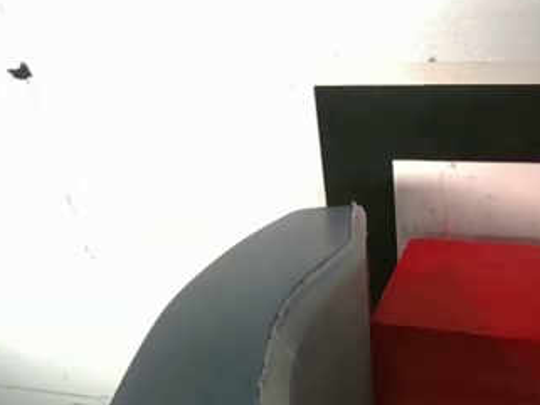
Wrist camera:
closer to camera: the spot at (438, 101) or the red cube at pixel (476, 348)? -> the red cube at pixel (476, 348)
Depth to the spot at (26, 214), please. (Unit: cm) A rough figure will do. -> 21 centimetres
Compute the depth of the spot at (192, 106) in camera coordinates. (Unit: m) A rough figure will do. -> 0.17 metres
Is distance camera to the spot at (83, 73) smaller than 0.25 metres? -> yep
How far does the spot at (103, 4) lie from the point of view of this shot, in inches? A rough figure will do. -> 7 inches
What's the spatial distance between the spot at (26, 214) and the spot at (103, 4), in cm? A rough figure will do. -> 7 centimetres
